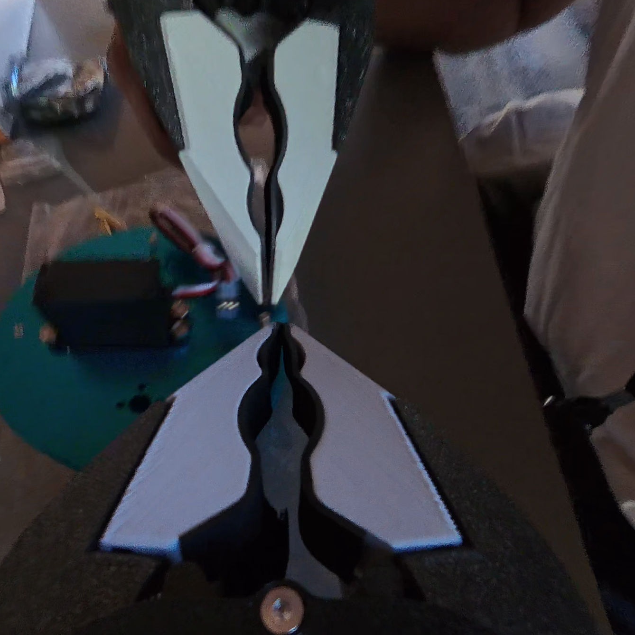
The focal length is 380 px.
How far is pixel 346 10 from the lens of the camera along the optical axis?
6.08 inches

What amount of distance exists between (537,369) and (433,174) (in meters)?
0.169

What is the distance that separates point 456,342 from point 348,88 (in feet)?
0.405

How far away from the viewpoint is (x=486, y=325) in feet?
0.675

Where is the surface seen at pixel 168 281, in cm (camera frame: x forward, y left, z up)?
(17.4, 7.0, 1.5)

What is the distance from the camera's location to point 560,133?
16.17 inches

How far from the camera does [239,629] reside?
44 mm

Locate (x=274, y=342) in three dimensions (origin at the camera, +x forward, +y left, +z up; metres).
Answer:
(0.123, 0.015, -0.009)

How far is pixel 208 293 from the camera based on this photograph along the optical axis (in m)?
0.166

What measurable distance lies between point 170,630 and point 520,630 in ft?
0.157

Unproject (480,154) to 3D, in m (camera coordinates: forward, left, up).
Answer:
(0.413, -0.156, 0.155)

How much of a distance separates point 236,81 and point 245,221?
0.154ft

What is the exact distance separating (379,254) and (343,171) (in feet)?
0.260

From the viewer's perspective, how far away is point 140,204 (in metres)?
0.272

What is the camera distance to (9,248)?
0.841 feet

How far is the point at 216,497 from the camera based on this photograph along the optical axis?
0.217ft

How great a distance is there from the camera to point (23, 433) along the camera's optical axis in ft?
0.436
